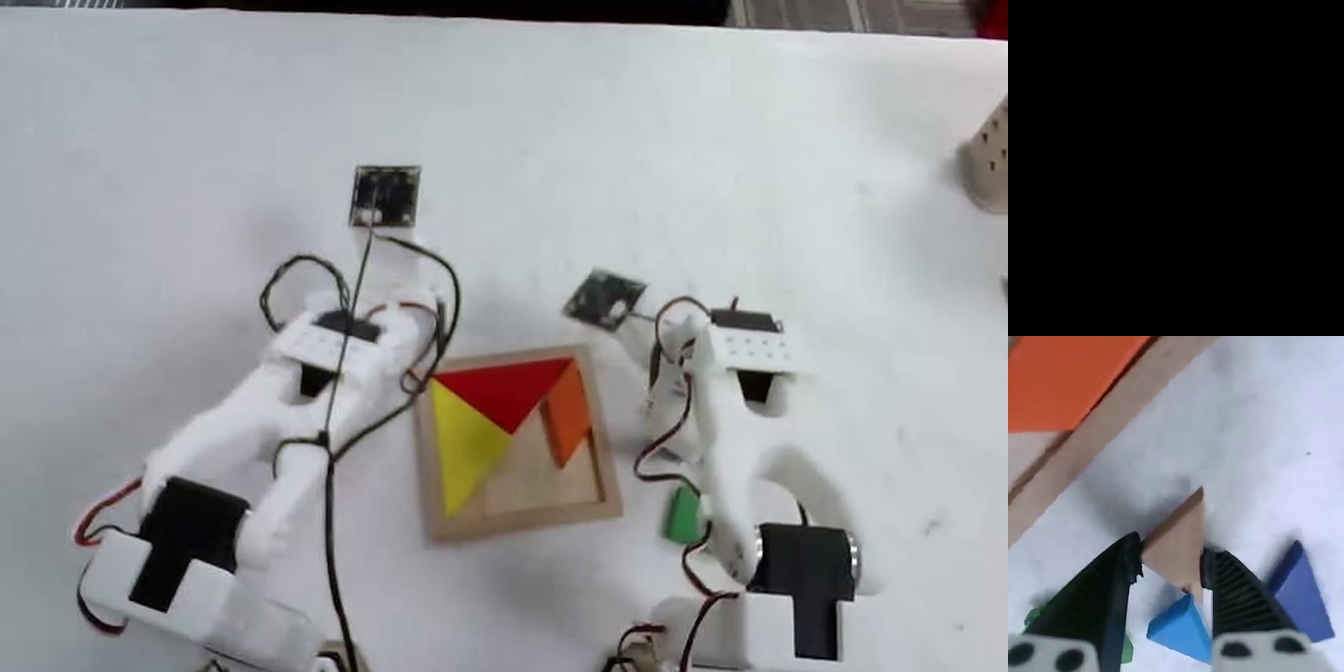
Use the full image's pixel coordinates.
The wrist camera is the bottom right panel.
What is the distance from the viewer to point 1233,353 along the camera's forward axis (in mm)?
91

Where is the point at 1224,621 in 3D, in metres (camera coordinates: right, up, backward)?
(0.013, -0.032, -0.087)

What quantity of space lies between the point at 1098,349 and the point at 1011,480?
0.179 ft

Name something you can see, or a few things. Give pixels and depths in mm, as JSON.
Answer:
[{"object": "tan triangle", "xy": [1179, 525], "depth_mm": 104}]

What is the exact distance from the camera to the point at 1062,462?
9.7 cm

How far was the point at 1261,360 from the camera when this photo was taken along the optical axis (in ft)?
0.303

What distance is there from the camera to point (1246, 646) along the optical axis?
74mm

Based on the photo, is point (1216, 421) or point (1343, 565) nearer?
point (1216, 421)

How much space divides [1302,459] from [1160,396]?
0.051 metres

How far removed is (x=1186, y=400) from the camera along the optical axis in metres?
0.097

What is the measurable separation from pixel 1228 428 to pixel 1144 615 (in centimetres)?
8.5

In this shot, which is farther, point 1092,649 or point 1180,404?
point 1180,404

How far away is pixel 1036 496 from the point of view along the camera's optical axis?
10.3cm

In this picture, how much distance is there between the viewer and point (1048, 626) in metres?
0.082

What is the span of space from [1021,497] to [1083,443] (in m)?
0.028

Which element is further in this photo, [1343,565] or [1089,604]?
[1343,565]

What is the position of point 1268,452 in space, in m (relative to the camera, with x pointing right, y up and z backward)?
(0.031, 0.017, -0.104)

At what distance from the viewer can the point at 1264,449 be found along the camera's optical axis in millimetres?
104
